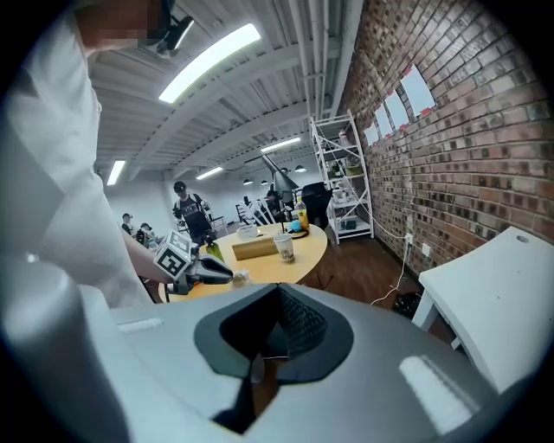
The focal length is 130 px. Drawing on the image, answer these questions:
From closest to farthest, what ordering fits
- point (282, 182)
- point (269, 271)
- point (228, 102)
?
point (269, 271)
point (282, 182)
point (228, 102)

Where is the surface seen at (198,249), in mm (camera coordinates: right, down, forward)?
(-209, 76, 308)

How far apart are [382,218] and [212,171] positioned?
487.5cm

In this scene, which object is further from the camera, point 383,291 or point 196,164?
point 196,164

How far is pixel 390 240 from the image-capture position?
4.242ft

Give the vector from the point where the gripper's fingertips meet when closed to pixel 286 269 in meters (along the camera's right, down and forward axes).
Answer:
(0.037, 0.122, 0.345)

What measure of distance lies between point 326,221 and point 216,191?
4.11 metres

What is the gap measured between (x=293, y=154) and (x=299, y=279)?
4.35 metres

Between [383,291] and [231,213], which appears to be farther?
[231,213]

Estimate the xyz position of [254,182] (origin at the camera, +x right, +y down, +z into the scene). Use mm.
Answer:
(-797, -1303, 4284)

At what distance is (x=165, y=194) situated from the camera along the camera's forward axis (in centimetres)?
366.3

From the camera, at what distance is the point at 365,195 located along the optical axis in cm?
178.0

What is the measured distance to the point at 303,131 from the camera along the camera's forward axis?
374.8 cm

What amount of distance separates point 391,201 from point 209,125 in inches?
149.00

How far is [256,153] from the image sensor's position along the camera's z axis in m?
4.05

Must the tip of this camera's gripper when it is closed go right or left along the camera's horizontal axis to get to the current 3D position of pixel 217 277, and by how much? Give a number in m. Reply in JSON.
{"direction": "left", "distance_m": 0.148}

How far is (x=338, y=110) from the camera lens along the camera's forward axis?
1917 mm

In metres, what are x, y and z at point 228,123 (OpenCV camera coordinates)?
(-1.240, -2.398, 2.668)

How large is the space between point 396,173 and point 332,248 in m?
1.33

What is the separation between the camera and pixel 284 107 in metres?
2.58

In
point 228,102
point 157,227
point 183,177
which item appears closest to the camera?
point 228,102

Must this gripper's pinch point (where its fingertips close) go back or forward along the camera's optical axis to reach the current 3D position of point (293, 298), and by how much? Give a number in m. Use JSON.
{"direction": "back", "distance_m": 0.023}

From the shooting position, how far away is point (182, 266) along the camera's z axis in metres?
0.24

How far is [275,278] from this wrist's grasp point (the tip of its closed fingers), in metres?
0.34

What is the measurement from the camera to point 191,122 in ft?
6.95

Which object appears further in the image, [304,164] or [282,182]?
[304,164]

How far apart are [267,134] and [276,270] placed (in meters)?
4.11
